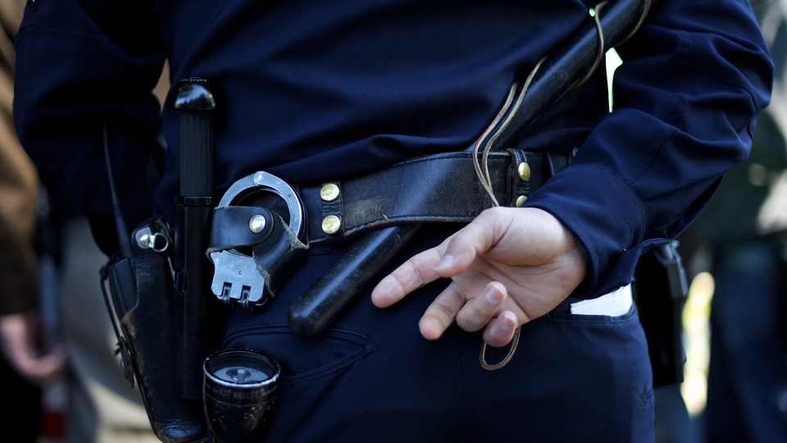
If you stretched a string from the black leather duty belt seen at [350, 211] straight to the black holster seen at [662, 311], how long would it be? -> 38.6 cm
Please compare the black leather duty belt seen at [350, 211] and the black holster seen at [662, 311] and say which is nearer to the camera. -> the black leather duty belt
